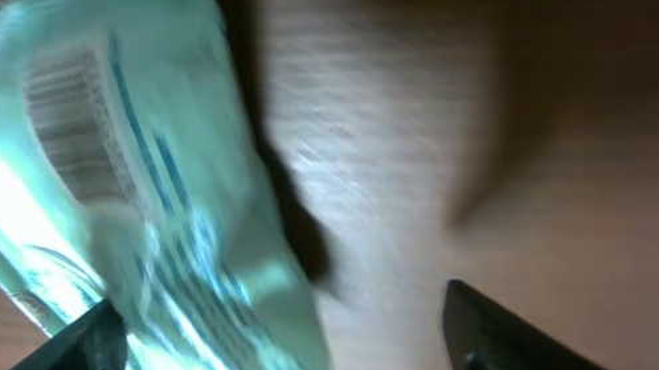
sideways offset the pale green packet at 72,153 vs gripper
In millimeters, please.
left by 32
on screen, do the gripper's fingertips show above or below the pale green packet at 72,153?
below
